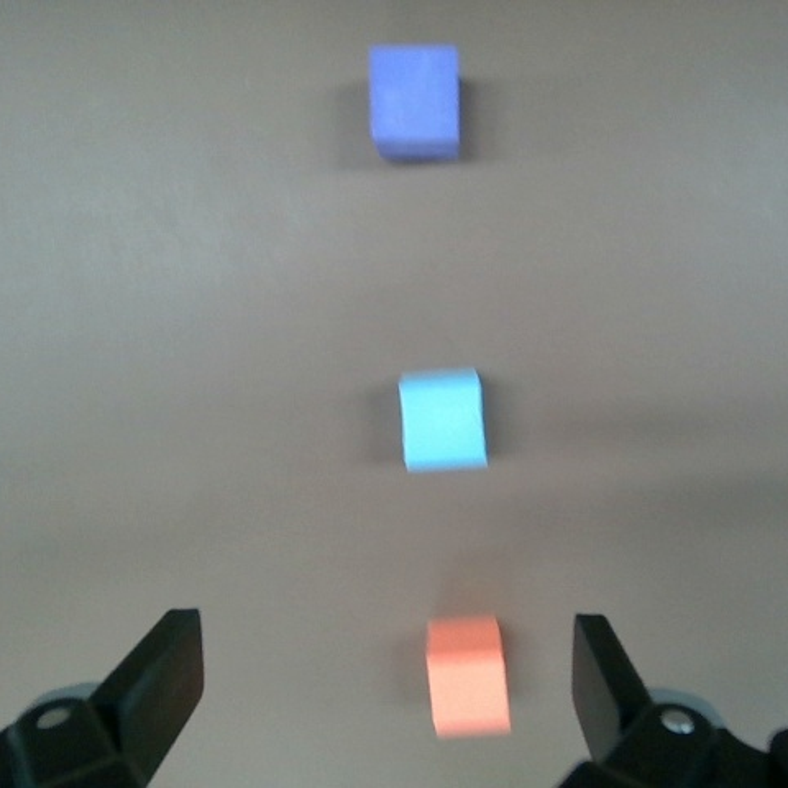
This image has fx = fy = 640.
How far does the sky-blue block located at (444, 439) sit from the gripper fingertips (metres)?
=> Around 0.31 m
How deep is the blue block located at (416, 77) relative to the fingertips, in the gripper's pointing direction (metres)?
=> Around 0.30 m
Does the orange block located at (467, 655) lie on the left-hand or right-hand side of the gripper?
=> Right
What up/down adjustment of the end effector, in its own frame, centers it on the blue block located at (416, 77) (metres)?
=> Up: 0.24 m
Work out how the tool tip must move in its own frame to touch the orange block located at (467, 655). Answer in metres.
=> Right: 0.04 m / down: 0.19 m / forward: 0.32 m
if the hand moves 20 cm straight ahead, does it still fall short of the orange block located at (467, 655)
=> Yes
